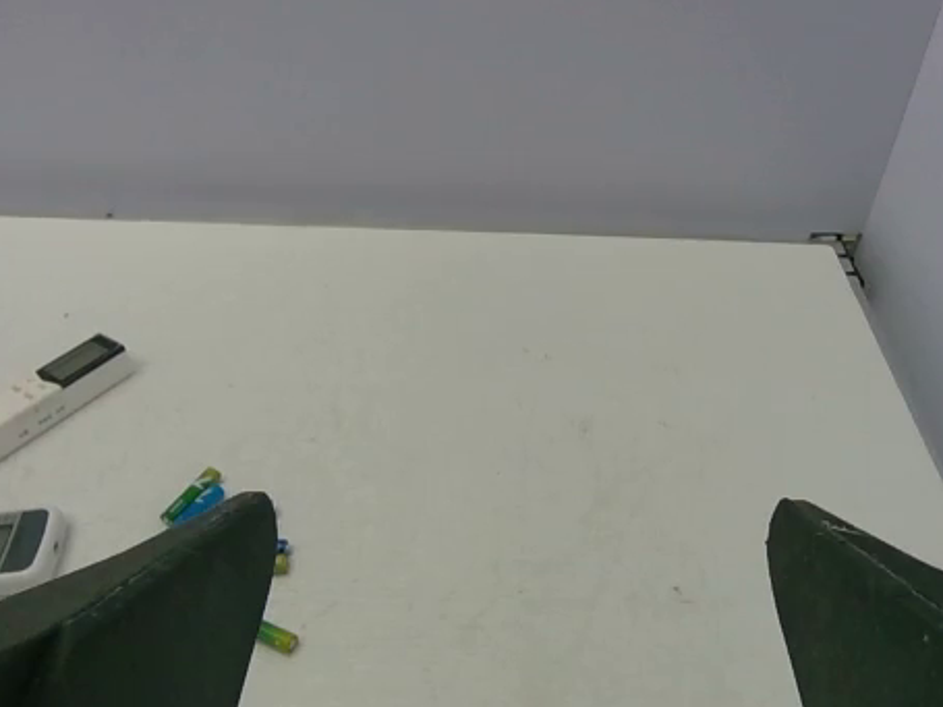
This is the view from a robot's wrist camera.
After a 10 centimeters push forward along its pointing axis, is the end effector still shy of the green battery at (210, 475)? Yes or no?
Yes

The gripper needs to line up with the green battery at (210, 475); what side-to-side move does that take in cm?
left by 19.8

